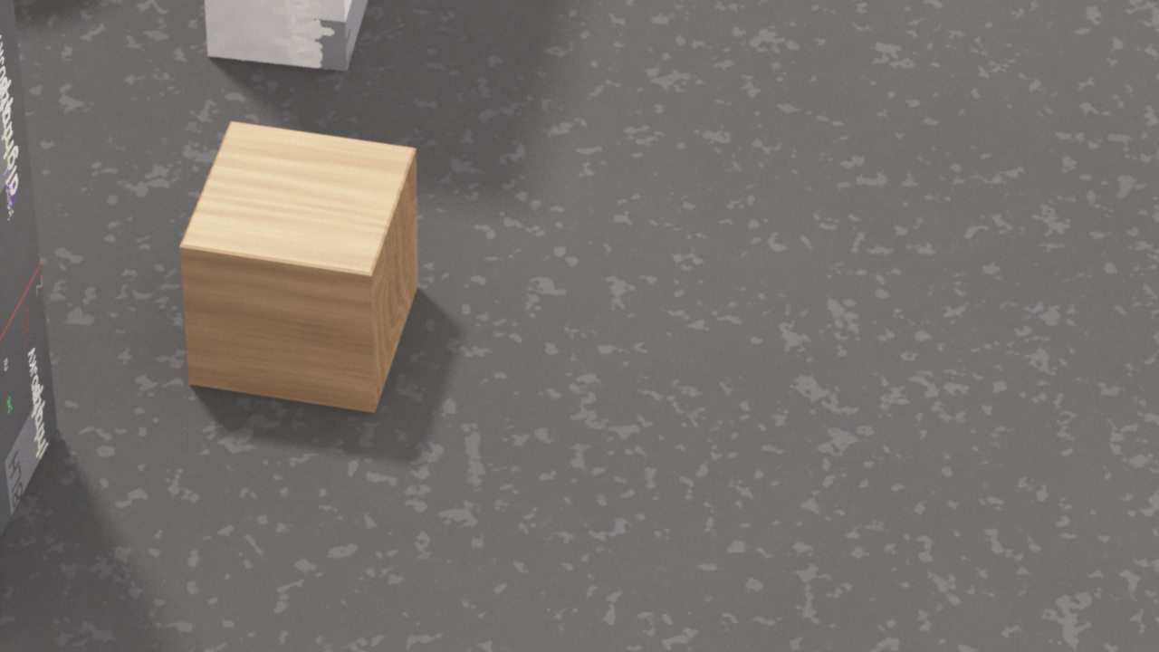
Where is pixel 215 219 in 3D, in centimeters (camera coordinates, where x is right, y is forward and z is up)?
(-8.4, 91.5, 2.5)

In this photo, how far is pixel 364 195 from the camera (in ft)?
3.02

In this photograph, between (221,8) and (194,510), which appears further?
(221,8)

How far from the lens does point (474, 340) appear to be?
3.124 feet

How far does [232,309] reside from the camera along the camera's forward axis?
3.014 ft

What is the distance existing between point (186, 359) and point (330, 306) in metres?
0.05

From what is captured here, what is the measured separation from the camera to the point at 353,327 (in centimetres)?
91.5

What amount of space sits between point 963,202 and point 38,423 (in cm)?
24.1

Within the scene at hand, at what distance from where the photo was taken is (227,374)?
934mm

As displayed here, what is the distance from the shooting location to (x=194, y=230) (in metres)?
0.91

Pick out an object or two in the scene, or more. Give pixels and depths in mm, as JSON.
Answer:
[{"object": "cube", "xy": [301, 266], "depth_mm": 905}]

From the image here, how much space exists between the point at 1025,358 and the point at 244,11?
0.22 metres

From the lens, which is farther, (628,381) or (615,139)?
(615,139)

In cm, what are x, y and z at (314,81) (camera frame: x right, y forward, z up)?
(-6.9, 102.1, 6.3)

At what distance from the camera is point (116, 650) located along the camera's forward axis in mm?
878

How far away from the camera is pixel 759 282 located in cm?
96.9
